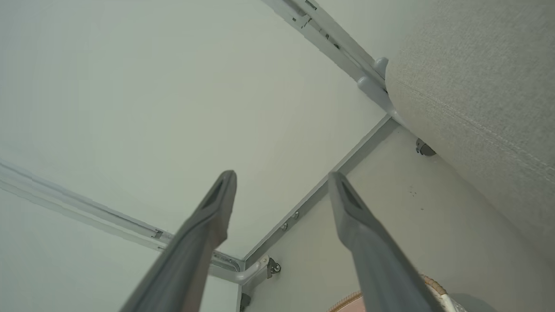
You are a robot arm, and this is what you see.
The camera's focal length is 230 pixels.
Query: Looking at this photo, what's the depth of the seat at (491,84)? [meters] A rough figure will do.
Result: 0.23 m.
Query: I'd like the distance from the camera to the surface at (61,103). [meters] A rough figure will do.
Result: 0.70 m.
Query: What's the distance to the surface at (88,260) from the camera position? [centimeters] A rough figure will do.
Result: 73 cm.
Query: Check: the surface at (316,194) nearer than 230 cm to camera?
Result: Yes.
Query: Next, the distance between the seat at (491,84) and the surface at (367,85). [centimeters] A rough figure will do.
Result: 51 cm.
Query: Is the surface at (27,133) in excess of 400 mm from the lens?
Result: Yes.
